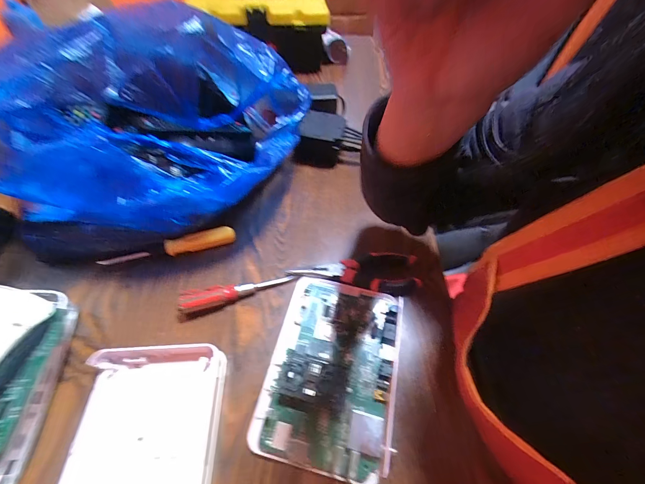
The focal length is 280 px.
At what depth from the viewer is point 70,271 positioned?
0.350 m

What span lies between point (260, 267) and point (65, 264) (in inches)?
9.62

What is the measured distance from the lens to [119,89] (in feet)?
0.983

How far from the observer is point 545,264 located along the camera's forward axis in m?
0.172

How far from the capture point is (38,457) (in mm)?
242

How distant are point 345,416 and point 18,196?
0.381 meters

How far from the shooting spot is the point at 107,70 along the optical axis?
29.4 centimetres

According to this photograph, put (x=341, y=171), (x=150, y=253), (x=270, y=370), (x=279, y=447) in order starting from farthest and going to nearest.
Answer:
(x=341, y=171) → (x=150, y=253) → (x=270, y=370) → (x=279, y=447)

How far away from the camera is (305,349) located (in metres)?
0.291

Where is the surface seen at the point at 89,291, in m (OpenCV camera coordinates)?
(-0.275, 0.059, 0.333)

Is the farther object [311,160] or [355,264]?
[311,160]

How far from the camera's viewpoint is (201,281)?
341 millimetres

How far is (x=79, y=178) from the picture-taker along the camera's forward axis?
28.9cm

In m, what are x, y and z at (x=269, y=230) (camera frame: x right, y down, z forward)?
(-0.074, -0.016, 0.391)

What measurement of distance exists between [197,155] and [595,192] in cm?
34.1

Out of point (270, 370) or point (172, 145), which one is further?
point (172, 145)

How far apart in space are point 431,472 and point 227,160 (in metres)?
0.377

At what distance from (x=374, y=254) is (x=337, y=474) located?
0.221 meters

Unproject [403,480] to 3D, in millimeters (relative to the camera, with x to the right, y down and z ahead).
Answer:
(70, 206, 244)

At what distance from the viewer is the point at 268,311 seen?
0.326 metres

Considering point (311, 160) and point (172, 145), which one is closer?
point (172, 145)

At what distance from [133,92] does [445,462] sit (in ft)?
1.569

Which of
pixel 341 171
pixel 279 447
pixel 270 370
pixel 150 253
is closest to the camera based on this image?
pixel 279 447
